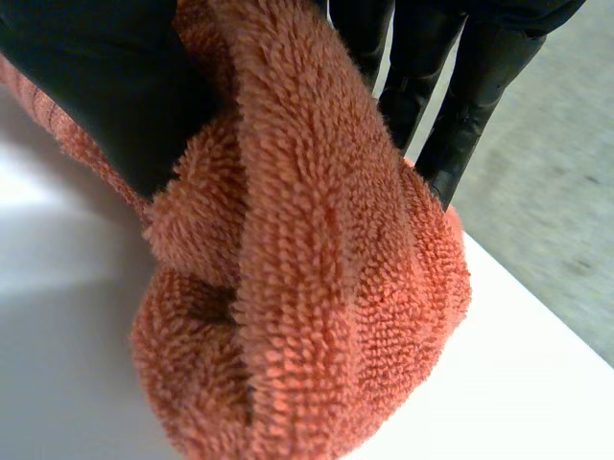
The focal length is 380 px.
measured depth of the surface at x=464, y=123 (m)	0.118
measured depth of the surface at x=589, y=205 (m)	0.515
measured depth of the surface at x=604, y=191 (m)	0.506
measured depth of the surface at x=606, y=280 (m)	0.506
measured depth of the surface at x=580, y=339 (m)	0.515
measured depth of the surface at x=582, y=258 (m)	0.520
